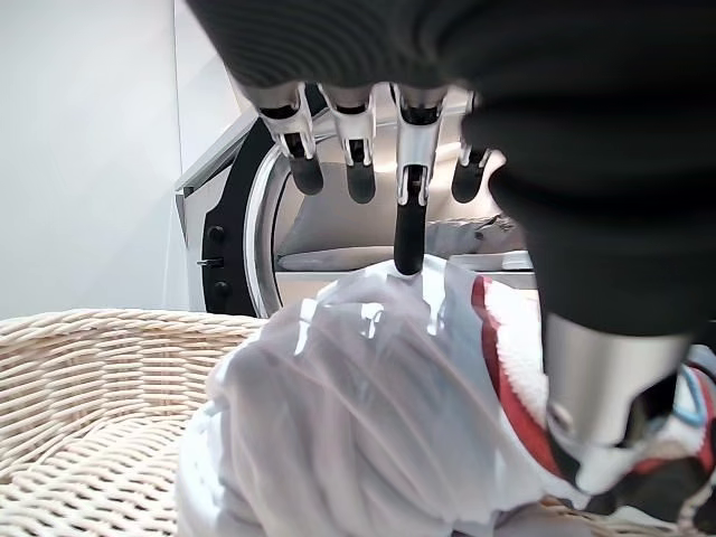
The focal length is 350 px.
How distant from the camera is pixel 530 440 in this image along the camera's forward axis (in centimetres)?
9.4

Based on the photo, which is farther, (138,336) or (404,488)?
(138,336)

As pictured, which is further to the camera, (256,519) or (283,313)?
(283,313)

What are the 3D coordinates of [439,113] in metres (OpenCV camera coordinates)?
(0.024, -0.058, 0.117)

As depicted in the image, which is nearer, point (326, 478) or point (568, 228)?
point (568, 228)

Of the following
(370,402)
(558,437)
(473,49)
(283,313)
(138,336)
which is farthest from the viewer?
(138,336)

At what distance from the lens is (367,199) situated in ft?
0.569

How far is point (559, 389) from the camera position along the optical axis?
0.246ft

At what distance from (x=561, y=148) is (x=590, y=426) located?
5.9cm

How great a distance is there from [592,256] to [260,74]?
2.87 inches

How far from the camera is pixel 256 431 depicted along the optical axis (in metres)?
0.106

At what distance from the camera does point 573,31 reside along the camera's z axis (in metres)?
0.041

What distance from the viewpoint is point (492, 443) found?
0.097 m

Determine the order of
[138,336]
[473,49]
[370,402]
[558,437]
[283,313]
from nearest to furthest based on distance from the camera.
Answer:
[473,49], [558,437], [370,402], [283,313], [138,336]

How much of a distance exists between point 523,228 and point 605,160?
1.6 cm

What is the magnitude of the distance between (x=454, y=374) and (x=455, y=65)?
79 millimetres

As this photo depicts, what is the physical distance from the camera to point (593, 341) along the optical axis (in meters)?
0.064

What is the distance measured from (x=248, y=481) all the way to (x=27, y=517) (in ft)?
0.318

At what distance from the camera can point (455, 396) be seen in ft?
0.335

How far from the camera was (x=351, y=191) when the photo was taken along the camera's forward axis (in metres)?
0.169

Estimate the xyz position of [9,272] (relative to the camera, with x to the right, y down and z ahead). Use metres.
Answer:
(-0.648, -0.030, 0.633)

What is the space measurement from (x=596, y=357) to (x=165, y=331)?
22.6cm

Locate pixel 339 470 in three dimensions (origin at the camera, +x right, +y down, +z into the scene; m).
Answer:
(-0.007, 0.052, 0.100)
